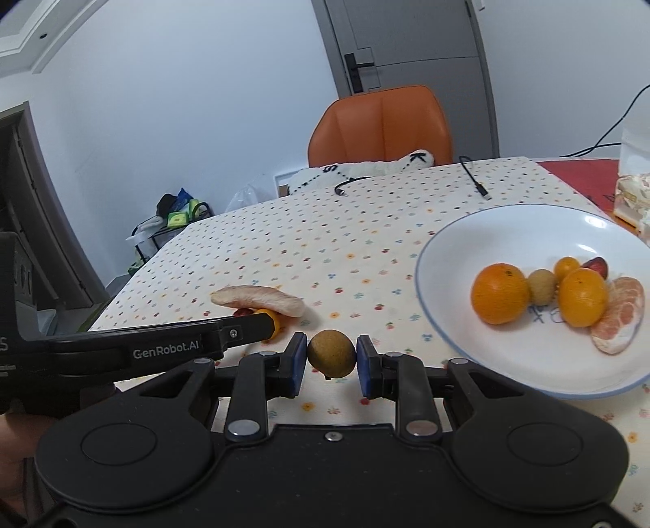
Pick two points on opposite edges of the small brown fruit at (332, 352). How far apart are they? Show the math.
True span ≈ 2.0 cm
Edge pixels: (316, 369), (348, 338)
Span in pixels = sqrt((348 - 316)^2 + (369 - 338)^2) = 45 px
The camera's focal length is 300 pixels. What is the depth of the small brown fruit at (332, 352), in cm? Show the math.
Depth = focal length * true span / span in pixels = 300 * 2.0 / 45 = 13.3 cm
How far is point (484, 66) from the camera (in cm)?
128.8
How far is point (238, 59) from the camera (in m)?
1.397
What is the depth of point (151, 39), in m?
1.272
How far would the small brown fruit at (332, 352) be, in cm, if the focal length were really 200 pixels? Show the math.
Depth = focal length * true span / span in pixels = 200 * 2.0 / 45 = 8.9 cm
